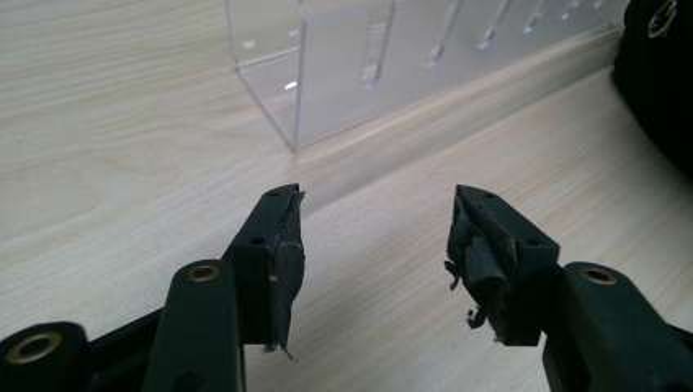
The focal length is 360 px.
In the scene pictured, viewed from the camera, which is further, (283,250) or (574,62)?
(574,62)

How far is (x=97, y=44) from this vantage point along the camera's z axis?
18.5cm

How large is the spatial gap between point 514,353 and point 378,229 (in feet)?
0.228

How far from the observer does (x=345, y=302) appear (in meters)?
0.132

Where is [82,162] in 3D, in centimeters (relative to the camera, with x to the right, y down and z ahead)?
(-11.1, -1.4, 14.8)

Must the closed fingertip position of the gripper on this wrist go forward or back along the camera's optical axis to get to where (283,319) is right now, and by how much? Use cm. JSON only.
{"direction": "back", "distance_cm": 3.5}

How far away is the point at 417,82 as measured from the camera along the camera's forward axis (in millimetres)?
183

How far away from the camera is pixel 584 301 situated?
0.060 meters

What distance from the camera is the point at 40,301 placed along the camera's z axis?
119 millimetres

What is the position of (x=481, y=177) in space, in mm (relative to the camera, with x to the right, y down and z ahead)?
(68, -9, 177)

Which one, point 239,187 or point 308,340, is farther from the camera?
point 239,187

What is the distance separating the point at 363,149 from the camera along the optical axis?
0.175 meters

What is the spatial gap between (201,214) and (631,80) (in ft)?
0.909

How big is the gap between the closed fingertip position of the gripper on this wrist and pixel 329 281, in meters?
0.039

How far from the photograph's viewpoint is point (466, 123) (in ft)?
0.644

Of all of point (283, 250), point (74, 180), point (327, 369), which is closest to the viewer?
point (283, 250)

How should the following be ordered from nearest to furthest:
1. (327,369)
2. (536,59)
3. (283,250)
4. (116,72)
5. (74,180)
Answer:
(283,250)
(327,369)
(74,180)
(116,72)
(536,59)

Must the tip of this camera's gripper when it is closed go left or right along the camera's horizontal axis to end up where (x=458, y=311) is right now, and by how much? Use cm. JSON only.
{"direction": "right", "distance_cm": 3.4}

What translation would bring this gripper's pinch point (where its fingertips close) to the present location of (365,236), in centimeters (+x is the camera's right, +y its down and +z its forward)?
(-0.2, 1.0, 3.7)

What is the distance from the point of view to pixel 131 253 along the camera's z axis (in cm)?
13.1

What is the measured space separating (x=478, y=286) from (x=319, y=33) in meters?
0.093

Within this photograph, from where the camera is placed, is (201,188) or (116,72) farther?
(116,72)

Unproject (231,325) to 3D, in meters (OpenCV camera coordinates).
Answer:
(-0.018, 0.020, 0.055)

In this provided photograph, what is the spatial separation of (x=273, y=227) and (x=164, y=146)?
108mm

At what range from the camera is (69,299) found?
0.120m

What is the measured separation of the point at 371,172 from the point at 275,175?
0.045m

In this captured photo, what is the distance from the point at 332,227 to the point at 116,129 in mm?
108
